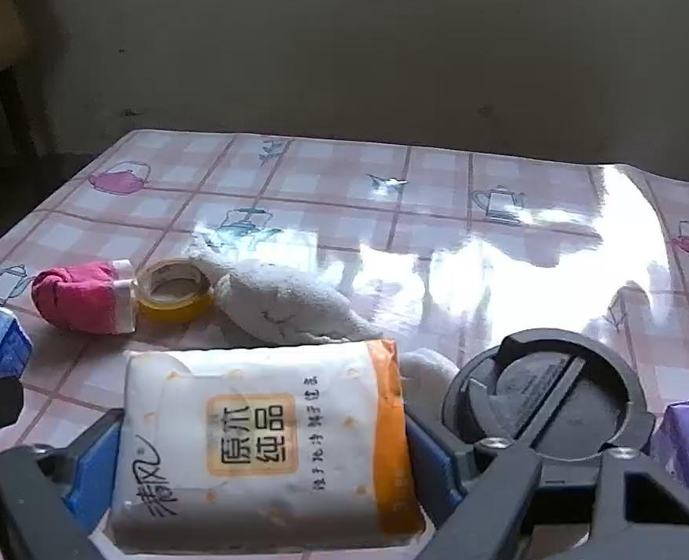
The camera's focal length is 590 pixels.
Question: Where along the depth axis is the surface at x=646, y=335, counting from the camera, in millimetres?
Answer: The camera is 404 millimetres from the surface at x=646, y=335.

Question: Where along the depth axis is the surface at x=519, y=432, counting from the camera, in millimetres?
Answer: The camera is 204 millimetres from the surface at x=519, y=432.

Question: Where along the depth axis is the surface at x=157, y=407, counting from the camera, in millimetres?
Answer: The camera is 121 millimetres from the surface at x=157, y=407.

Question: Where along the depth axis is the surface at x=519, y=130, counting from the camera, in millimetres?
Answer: The camera is 1178 millimetres from the surface at x=519, y=130.

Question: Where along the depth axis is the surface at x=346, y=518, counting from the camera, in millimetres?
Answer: The camera is 113 millimetres from the surface at x=346, y=518.

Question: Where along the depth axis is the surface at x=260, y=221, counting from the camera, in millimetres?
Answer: The camera is 521 millimetres from the surface at x=260, y=221.

